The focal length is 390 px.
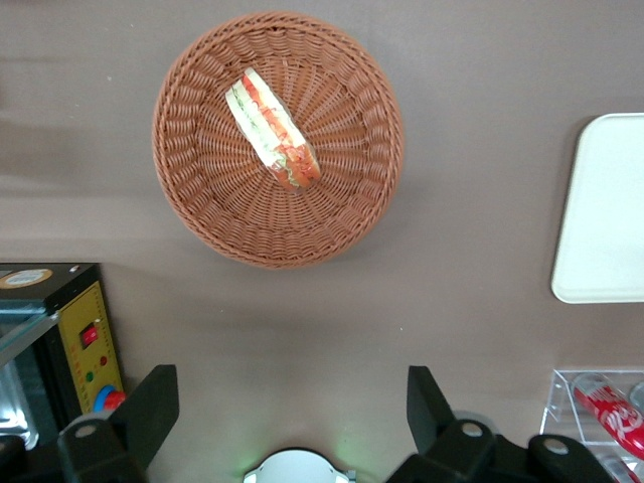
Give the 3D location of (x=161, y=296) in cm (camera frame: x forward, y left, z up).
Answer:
(58.2, 24.4, -7.4)

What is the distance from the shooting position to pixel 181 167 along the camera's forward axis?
484 millimetres

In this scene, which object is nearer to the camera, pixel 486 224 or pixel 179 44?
pixel 179 44

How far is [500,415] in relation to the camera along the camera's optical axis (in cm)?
65.4

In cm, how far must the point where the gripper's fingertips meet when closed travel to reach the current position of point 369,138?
37.8

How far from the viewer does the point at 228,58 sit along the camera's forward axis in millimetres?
450

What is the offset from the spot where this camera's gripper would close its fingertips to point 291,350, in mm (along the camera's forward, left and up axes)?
(450, 40, -111)

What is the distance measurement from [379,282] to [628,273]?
1.183 feet

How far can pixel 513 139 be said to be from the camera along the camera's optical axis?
0.503m

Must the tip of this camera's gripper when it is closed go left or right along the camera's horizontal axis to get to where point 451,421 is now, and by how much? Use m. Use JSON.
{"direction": "right", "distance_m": 0.049}

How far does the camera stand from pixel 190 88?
0.453 meters

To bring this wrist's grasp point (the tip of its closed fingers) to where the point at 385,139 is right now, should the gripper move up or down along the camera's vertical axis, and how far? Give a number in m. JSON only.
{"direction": "up", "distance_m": 0.179}

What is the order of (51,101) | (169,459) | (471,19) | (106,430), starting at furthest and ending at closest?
(169,459), (51,101), (471,19), (106,430)

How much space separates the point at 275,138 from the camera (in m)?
0.396

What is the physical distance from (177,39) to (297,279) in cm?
34.3

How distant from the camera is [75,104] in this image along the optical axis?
1.611 feet

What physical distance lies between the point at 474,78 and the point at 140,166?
1.454 ft

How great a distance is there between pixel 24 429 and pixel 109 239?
0.861 feet

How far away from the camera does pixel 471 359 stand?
0.617m

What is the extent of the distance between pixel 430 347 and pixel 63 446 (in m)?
0.572

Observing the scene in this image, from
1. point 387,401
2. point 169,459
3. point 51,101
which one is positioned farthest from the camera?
point 169,459

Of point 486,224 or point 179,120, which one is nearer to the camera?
point 179,120

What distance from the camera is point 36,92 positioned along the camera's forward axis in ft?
1.597

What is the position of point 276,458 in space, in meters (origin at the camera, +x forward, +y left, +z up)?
(0.666, 0.083, -0.363)

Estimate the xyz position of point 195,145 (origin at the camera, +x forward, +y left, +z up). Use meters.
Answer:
(0.496, 0.164, 0.129)

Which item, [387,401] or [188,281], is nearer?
[188,281]

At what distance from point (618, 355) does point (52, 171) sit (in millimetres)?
878
